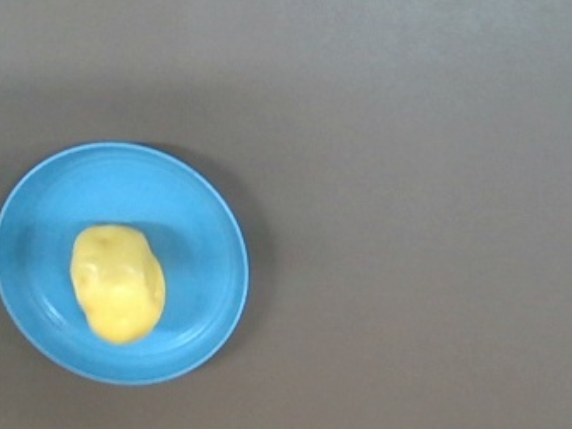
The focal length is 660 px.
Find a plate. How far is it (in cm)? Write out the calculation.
Position in the image: (131, 184)
Endpoints: (120, 143), (120, 383)
Span in pixels = 383 - 143 = 240 px
Real span ≈ 19.5 cm
Distance = focal length * real span / span in pixels = 660 * 19.5 / 240 = 53.6 cm
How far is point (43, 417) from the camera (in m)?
0.587
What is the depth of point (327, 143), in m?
0.498
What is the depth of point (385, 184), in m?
0.506
